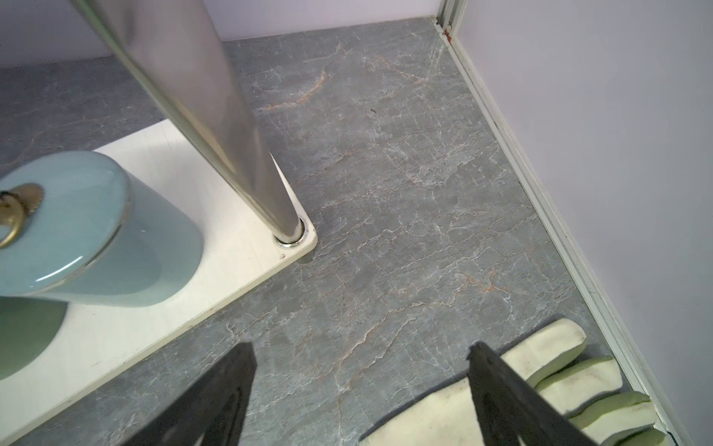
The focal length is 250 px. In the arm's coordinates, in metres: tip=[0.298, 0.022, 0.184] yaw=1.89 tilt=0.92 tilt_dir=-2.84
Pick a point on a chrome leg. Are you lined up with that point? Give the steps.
Chrome leg: at (201, 115)
Where the gripper would land if lowered vertically: (355, 353)
Offset right in the image ~ -0.062 m
Offset up in the image ~ 0.077 m
Image right, in the arm's axes = (cos(yaw), sin(yaw)) = (cos(1.89), sin(1.89)) = (-0.314, 0.949)
Image up, in the arm's axes = (-sin(yaw), cos(yaw)) = (-0.949, -0.314)
Move = offset right * image right + offset up * image up = -0.062 * (-0.314, 0.949) + 0.077 * (-0.949, -0.314) = (-0.054, -0.083) m
Goal = tip + move = (0.298, 0.022) + (-0.054, -0.083) = (0.244, -0.061) m
Distance to move = sqrt((-0.054)**2 + (-0.083)**2) = 0.099 m
Lined up (within 0.02 m)? 0.099 >= 0.02, so no
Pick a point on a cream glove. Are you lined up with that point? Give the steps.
Cream glove: at (582, 384)
Where the gripper would land if lowered vertically: (355, 353)
Offset right in the image ~ 0.220 m
Offset up in the image ~ -0.023 m
Image right, in the arm's axes = (cos(yaw), sin(yaw)) = (cos(1.89), sin(1.89)) = (-0.314, 0.949)
Image up, in the arm's axes = (-sin(yaw), cos(yaw)) = (-0.949, -0.314)
Move = offset right * image right + offset up * image up = 0.220 * (-0.314, 0.949) + (-0.023) * (-0.949, -0.314) = (-0.047, 0.216) m
Goal = tip + move = (0.298, 0.022) + (-0.047, 0.216) = (0.251, 0.238) m
Distance to move = sqrt((-0.047)**2 + 0.216**2) = 0.221 m
Lined up (within 0.02 m)? 0.221 >= 0.02, so no
